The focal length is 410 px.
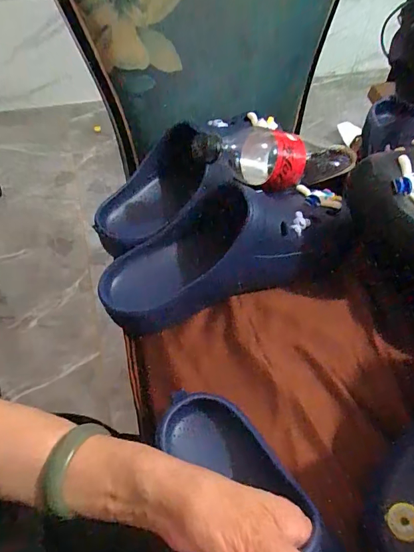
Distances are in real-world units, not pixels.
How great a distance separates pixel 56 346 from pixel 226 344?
2.637 feet

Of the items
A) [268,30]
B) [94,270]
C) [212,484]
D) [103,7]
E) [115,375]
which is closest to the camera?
[212,484]

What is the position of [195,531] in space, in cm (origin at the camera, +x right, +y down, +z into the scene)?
(-0.7, 14.8, 23.0)

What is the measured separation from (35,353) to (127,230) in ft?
2.494

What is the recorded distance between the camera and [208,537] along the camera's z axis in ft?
0.744

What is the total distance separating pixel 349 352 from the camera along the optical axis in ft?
1.445

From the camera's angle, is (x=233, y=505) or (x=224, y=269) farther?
(x=224, y=269)

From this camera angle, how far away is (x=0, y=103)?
182.3cm

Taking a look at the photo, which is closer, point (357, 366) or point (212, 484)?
point (212, 484)

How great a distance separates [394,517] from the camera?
289 millimetres

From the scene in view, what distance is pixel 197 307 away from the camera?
45.1 centimetres

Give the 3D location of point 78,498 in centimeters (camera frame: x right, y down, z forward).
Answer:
(-8.9, 15.5, 27.9)

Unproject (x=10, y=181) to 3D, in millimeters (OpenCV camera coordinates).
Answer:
(-748, -361, 1605)

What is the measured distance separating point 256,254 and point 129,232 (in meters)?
0.154

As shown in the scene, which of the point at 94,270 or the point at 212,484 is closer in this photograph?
the point at 212,484

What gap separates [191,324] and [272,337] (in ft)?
0.296

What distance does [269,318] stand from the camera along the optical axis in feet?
1.486

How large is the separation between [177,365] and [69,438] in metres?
0.152

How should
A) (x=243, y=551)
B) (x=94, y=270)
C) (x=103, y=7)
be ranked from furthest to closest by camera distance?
(x=94, y=270) > (x=103, y=7) > (x=243, y=551)

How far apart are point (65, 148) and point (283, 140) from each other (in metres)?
1.370

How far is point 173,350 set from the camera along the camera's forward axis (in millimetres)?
439

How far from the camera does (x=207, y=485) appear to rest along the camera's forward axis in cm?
24.6

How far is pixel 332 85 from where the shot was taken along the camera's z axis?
227.5 cm
